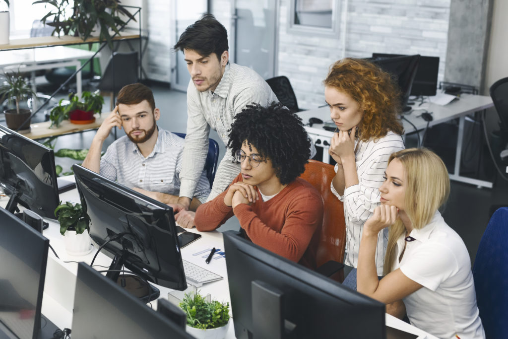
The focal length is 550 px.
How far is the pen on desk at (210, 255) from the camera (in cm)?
204.9
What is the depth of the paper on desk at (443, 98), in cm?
470.3
